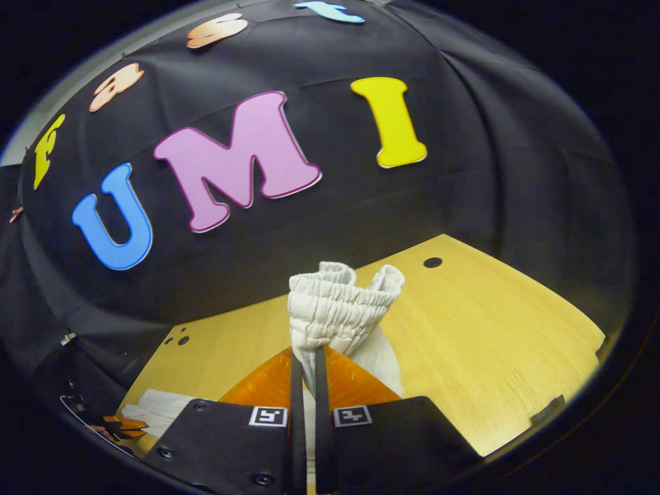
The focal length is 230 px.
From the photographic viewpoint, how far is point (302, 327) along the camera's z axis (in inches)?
5.14

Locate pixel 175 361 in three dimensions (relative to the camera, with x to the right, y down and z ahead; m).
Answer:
(-0.483, 0.419, 0.486)

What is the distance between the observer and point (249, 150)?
434 mm

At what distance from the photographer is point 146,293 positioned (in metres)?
0.517

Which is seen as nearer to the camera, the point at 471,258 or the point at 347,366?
the point at 347,366

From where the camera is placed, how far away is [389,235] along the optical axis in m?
0.674

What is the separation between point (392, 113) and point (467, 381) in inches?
27.40

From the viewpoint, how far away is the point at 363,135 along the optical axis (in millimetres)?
505

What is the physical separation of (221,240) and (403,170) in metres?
0.554

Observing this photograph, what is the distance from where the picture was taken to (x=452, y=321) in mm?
364

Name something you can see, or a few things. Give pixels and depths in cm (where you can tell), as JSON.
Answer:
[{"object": "table", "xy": [484, 344]}, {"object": "elastic waistband", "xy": [339, 303], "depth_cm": 13.5}]

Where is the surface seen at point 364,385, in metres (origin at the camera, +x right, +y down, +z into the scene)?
(0.019, 0.075, 0.087)

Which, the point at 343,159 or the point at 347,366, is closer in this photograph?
the point at 347,366

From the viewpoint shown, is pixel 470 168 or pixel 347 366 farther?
pixel 470 168

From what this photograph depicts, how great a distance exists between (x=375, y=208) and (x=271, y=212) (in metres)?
0.291

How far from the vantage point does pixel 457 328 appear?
1.112 ft

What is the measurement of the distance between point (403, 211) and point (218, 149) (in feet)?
1.788

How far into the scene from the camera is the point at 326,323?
0.434 ft
